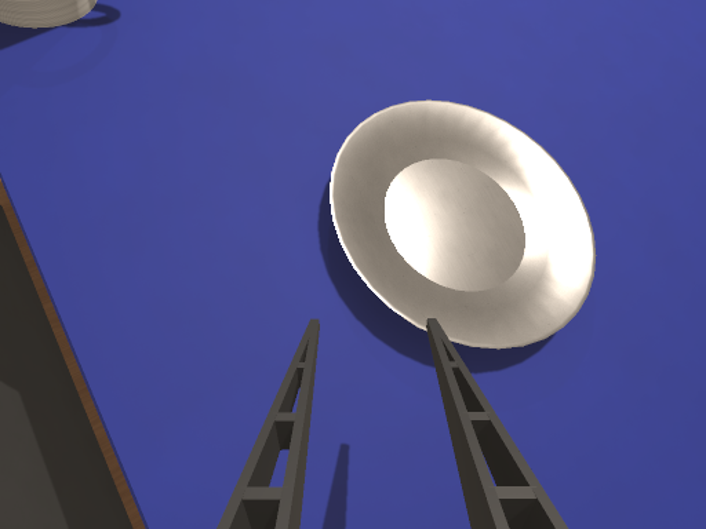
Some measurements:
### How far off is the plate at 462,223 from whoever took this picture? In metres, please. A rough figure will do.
Maybe 0.29 m.

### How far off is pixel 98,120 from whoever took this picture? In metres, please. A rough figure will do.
Maybe 0.26 m.

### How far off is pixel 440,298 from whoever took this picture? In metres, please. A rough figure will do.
Maybe 0.25 m.

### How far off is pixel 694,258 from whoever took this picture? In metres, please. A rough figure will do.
Maybe 0.33 m.

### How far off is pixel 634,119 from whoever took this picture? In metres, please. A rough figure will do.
Maybe 0.40 m.

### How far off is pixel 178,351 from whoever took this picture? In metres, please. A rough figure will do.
Maybe 0.21 m.

